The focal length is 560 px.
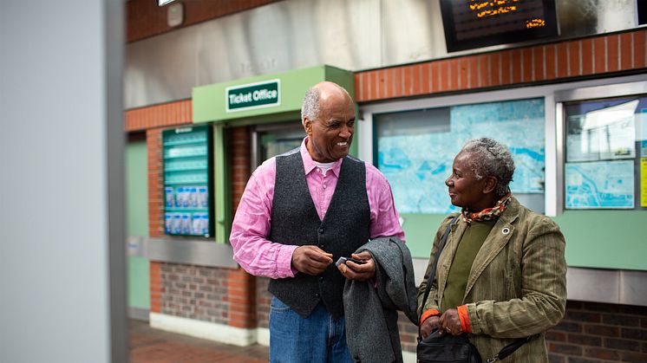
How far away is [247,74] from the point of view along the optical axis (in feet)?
18.9

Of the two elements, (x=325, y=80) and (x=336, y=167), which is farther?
(x=325, y=80)

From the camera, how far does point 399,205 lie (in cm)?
470

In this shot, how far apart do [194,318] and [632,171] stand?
465cm

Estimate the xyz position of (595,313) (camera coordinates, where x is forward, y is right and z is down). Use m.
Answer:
(3.79, 1.84, 0.89)

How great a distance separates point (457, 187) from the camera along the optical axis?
2250 mm

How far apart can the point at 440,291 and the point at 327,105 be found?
0.91 metres

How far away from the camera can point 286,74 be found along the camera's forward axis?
4773 mm

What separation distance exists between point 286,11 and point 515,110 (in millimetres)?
2461

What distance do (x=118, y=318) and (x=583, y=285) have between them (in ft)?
11.0

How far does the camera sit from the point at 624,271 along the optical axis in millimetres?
3570

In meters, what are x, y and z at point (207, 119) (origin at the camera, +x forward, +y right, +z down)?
(5.42, -1.12, -0.61)

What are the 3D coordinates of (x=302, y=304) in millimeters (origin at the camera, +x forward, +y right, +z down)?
(2178, -83, 480)

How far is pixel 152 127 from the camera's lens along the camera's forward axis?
21.9 feet

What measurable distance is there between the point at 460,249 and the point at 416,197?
233cm

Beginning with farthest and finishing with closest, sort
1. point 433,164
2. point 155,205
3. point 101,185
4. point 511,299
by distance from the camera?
1. point 155,205
2. point 433,164
3. point 511,299
4. point 101,185

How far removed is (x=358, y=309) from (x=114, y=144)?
47.5 inches

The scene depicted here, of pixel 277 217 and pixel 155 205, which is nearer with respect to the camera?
pixel 277 217

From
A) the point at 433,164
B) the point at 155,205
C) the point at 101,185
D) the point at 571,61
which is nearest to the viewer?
the point at 101,185

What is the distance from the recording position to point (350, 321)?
209 cm

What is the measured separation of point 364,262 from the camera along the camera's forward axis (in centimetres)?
209

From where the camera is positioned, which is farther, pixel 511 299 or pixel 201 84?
pixel 201 84

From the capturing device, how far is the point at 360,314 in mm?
2100
